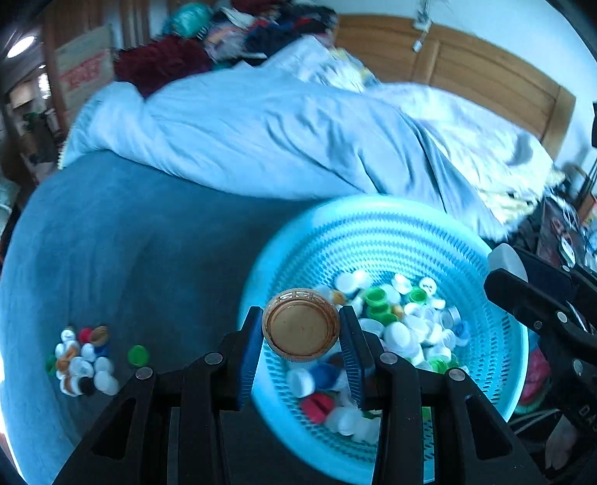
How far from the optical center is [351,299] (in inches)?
13.14

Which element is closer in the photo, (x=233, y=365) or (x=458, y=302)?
(x=233, y=365)

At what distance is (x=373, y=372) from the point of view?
0.07 metres

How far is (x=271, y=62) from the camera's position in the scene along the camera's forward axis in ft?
3.39

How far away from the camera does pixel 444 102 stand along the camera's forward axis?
61.1 cm

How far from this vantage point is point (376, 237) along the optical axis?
1.139 feet

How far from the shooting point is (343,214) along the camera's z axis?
0.31 meters

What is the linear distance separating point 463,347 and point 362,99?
24.83 inches

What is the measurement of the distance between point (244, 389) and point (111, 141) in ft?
2.94

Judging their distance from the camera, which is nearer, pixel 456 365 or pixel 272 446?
pixel 272 446

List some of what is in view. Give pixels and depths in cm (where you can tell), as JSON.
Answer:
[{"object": "brown bottle cap", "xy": [300, 328], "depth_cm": 10.9}, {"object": "single green cap", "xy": [138, 355], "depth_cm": 24.5}, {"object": "bunched pale blue duvet", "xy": [278, 136], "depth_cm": 52.4}, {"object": "blue bed cover", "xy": [124, 244], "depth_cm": 39.5}, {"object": "wooden headboard", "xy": [472, 82]}, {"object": "light blue basket", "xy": [375, 224], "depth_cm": 33.6}]

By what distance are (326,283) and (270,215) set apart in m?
0.19

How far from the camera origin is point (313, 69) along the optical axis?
902mm

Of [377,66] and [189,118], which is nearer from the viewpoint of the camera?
[189,118]

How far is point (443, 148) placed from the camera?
18.87 inches

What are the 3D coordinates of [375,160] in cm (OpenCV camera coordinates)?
(15.2, -16.3, 43.3)

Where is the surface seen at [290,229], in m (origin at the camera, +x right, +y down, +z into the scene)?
(-0.009, -0.015, 0.278)

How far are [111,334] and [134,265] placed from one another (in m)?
0.14
